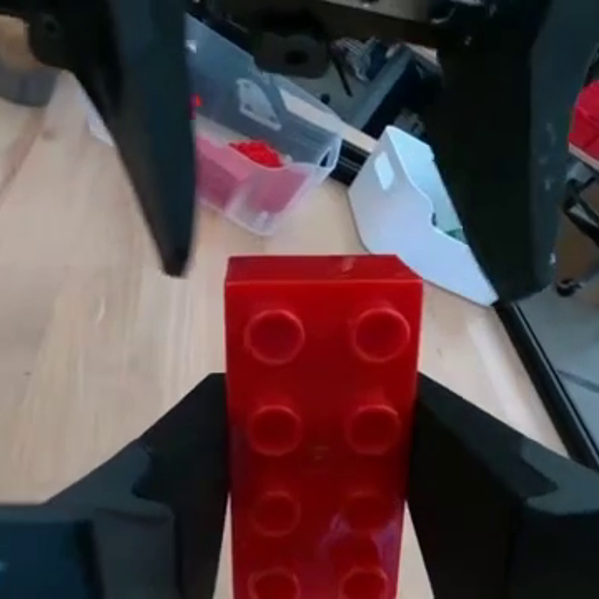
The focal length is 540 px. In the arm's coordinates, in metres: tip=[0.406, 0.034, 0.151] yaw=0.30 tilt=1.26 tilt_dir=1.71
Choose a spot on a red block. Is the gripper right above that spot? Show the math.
Red block: pixel (321, 310)
Going straight down, the gripper lands at: (304, 395)
Offset right in the image ≈ -0.013 m, ignoring height (the point only appears right of the landing spot because of the viewpoint)
Offset up in the image ≈ -0.007 m, ignoring height (the point only appears above the landing spot because of the viewpoint)
Image right, in the arm's axes = (cos(yaw), sin(yaw)) = (cos(0.30), sin(0.30)) = (0.955, 0.296)
Image up, in the arm's axes = (-sin(yaw), cos(yaw)) = (-0.296, 0.955)
Move = offset right * image right + offset up * image up = -0.013 * (0.955, 0.296) + (-0.007) * (-0.296, 0.955) = (-0.010, -0.011) m
New position = tip + move = (0.406, 0.034) + (-0.010, -0.011) = (0.396, 0.023) m
Distance to move = sqrt((-0.010)^2 + (-0.011)^2) = 0.015 m
Lined up (within 0.02 m)? 0.015 < 0.02, so yes
